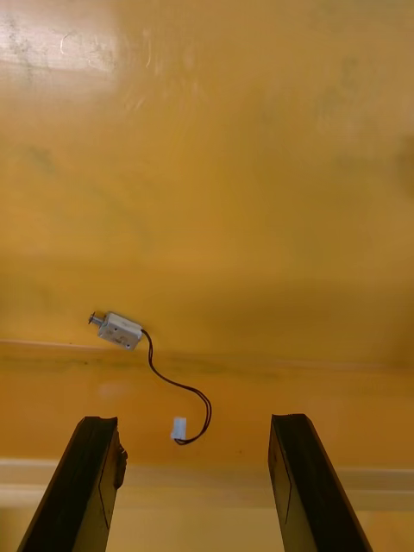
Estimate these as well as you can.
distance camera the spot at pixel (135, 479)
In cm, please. 13.9 cm.
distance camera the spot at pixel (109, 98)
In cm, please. 13.9 cm.
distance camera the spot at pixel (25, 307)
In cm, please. 17.7 cm.
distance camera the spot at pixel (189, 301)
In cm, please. 18.2 cm.
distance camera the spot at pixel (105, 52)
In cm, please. 13.2 cm.
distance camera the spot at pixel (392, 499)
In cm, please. 15.7 cm.
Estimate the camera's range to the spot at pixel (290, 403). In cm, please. 17.9 cm.
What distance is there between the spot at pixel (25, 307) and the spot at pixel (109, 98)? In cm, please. 11.2 cm.
